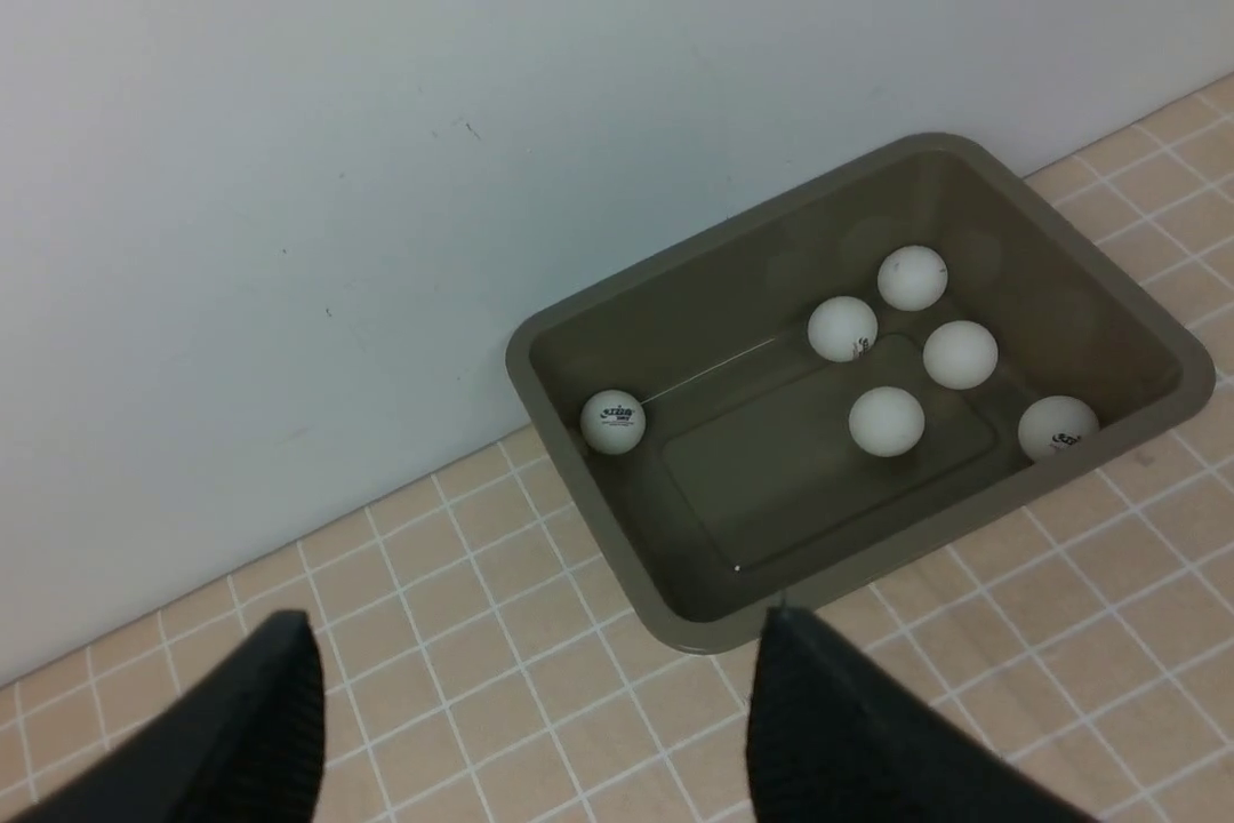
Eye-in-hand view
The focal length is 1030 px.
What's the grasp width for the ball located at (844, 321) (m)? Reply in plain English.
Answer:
Best guess: 0.040 m.
